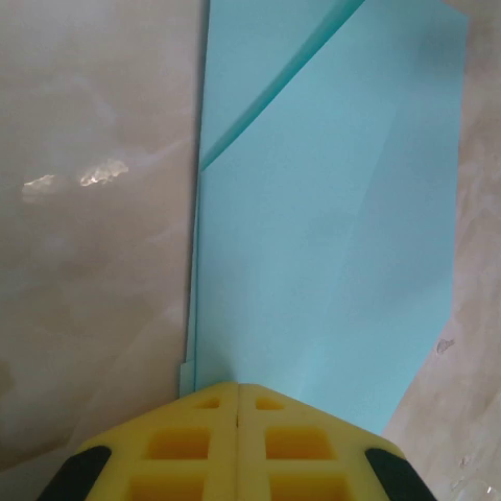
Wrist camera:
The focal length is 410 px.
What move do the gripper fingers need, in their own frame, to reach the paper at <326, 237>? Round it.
2 cm right, 3 cm up, 3 cm forward
